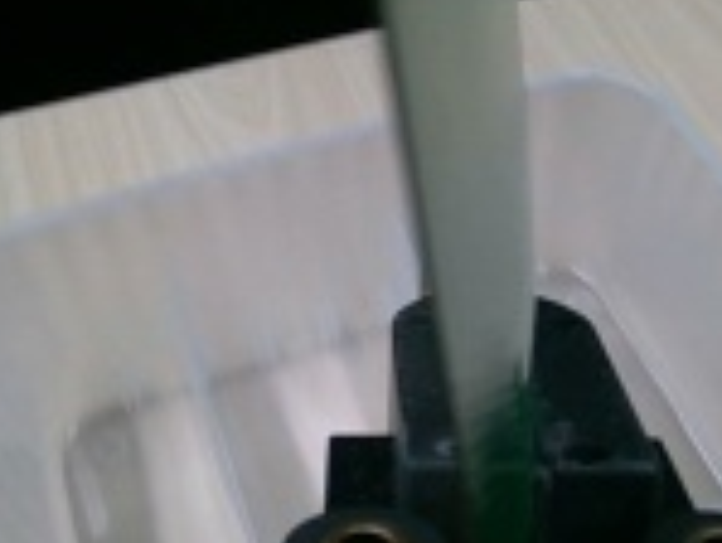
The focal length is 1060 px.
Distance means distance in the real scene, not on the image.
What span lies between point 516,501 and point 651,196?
300 millimetres

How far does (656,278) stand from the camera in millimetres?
374

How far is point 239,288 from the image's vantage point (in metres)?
0.36

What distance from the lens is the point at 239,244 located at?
34.6 cm

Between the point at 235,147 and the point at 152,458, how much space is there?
0.516 ft

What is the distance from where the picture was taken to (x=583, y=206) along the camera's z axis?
1.282ft

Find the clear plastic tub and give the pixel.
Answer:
[370, 346]

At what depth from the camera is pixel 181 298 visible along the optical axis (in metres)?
0.35

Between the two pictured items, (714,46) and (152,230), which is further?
(714,46)

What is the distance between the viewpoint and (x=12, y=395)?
0.34 metres

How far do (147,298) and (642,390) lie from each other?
0.581ft

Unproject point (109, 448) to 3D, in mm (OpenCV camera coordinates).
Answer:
(-88, 62, 369)

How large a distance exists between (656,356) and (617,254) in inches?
1.60

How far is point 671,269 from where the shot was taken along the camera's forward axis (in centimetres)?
36.3

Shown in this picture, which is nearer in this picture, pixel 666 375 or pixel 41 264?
pixel 41 264

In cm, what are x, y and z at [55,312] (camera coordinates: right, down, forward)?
(-9.7, 1.3, 33.6)

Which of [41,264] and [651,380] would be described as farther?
[651,380]

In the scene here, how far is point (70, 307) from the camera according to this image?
0.34 meters
